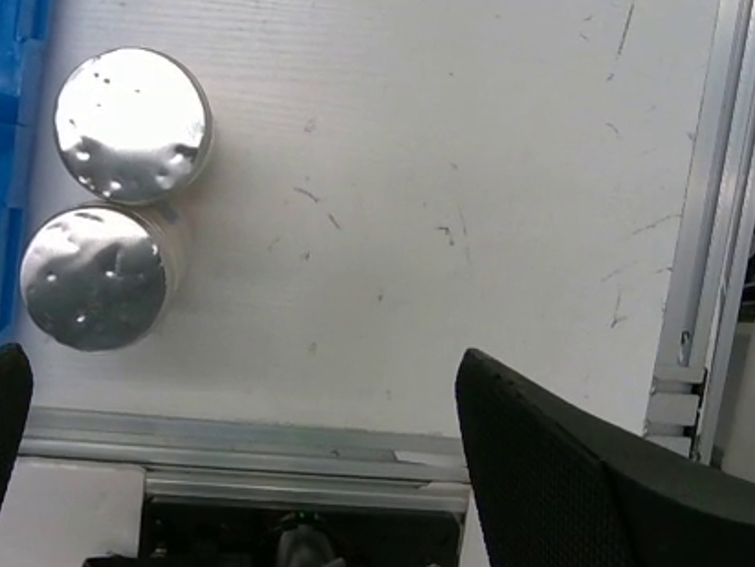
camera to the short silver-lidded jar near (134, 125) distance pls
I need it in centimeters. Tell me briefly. Along the camera's viewing axis, the short silver-lidded jar near (134, 125) is 26.3 cm out.
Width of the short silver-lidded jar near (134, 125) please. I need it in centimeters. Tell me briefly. To fit around the short silver-lidded jar near (134, 125), the fingers should spread 5.7 cm.
